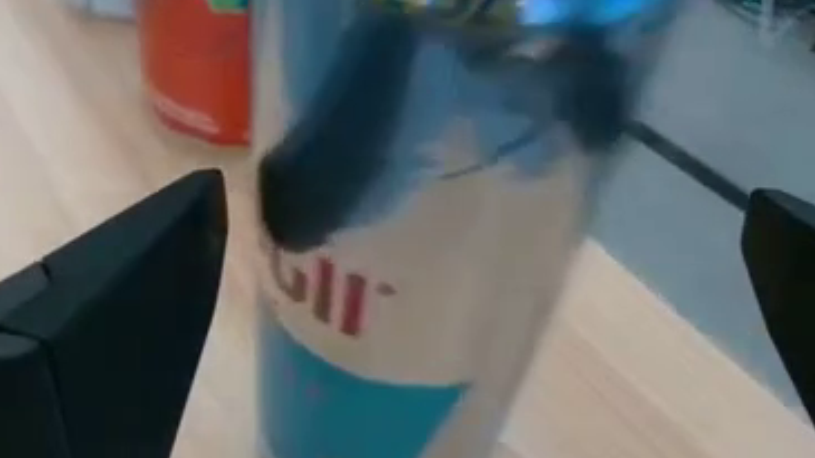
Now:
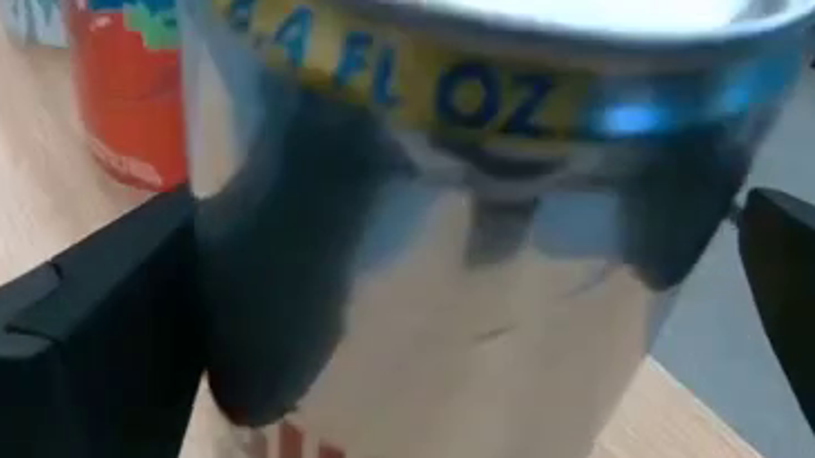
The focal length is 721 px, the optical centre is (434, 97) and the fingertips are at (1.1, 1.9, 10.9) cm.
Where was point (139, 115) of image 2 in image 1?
[201, 70]
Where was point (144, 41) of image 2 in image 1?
[209, 4]
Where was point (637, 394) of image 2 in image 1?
[604, 282]
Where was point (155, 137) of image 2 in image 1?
[214, 90]
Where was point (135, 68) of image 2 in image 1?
[199, 28]
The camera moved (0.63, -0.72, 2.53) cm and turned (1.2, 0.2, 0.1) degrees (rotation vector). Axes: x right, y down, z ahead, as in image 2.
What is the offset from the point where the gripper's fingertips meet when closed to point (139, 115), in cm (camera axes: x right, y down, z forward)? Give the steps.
Same point in image 1: (201, 70)
Lens distortion: small
Corrected for the turn = (201, 70) rotated by (-1.2, -0.2, -0.1) degrees = (198, 85)
Parallax in x = 198 - 139 = 59 px
Pixels from centre = 198 - 434 = -236 px
Depth = (focal length * move right - pixels from centre * move ahead) / parallax = (721 * 0.63 - (-236) * 2.53) / 59 = (454.23 - (-597.08)) / 59 = 1051.31 / 59 = 17.8 cm
Right of the camera = (x - centre x) * depth / focal length = (139 - 434) * 17.8 / 721 = -7.3 cm
Down from the camera = (y - centre y) * depth / focal length = (115 - 97) * 17.8 / 721 = 0.4 cm
From the fingertips = (right, down, depth) - fingertips = (-7.3, 0.4, 17.8) - (1.1, 1.9, 10.9) = (-8.4, -1.5, 6.9) cm
Between the fingers? no
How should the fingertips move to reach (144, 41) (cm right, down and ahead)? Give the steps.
Same point in image 1: (209, 4)
Lens distortion: small
Corrected for the turn = (209, 4) rotated by (-1.2, -0.2, -0.1) degrees = (207, 20)
Parallax in x = 207 - 144 = 63 px
Pixels from centre = 207 - 434 = -227 px
Depth = (focal length * move right - pixels from centre * move ahead) / parallax = (721 * 0.63 - (-227) * 2.53) / 63 = (454.23 - (-574.31)) / 63 = 1028.54 / 63 = 16.3 cm
Right of the camera = (x - centre x) * depth / focal length = (144 - 434) * 16.3 / 721 = -6.6 cm
Down from the camera = (y - centre y) * depth / focal length = (41 - 97) * 16.3 / 721 = -1.3 cm
From the fingertips = (right, down, depth) - fingertips = (-6.6, -1.3, 16.3) - (1.1, 1.9, 10.9) = (-7.7, -3.2, 5.4) cm
Between the fingers? no
